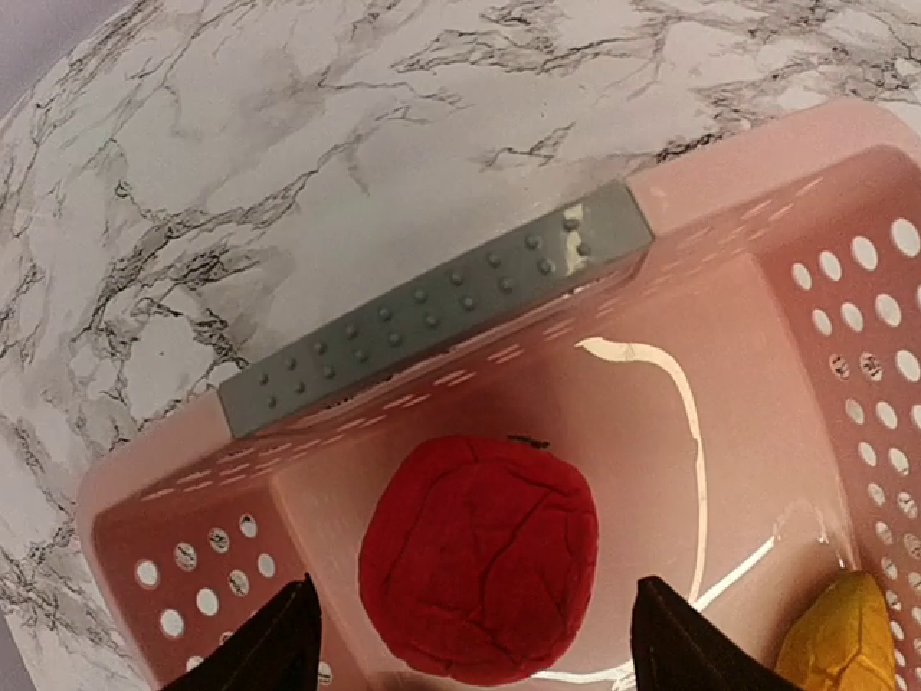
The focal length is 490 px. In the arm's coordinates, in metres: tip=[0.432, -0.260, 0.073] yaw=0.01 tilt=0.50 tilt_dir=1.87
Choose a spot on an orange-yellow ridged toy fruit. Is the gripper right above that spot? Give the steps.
Orange-yellow ridged toy fruit: pixel (836, 648)
Going straight down, the gripper lands at: (474, 605)
Offset right in the image ≈ 0.111 m
Offset up in the image ≈ -0.041 m
Image right, in the arm's axes = (cos(yaw), sin(yaw)) = (cos(0.01), sin(0.01)) = (1.000, 0.010)
Image up, in the arm's axes = (-sin(yaw), cos(yaw)) = (-0.010, 1.000)
Move = offset right × image right + offset up × image up = 0.111 × (1.000, 0.010) + (-0.041) × (-0.010, 1.000) = (0.111, -0.040) m
Target = tip + move = (0.432, -0.260) + (0.111, -0.040) = (0.543, -0.300) m
Distance to move = √(0.111² + (-0.040)²) = 0.118 m
Lined up (within 0.02 m)? 0.118 ≥ 0.02, so no
